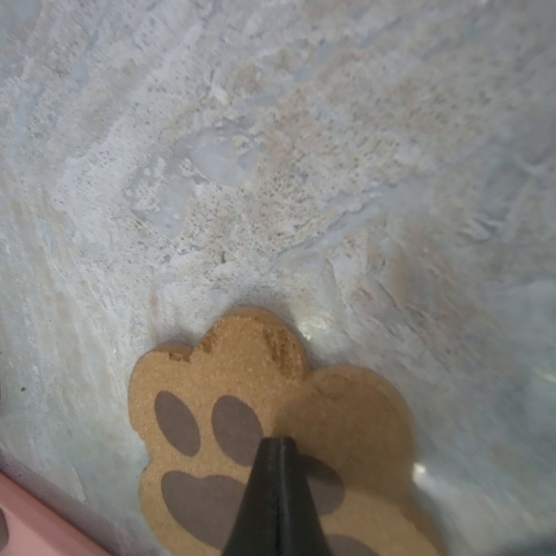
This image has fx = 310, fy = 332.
what in-plane offset gets the end effector aligned with the paw at <215, 396> in the wrist cam view
No need to be exact.
=> Left 0.02 m and up 0.01 m
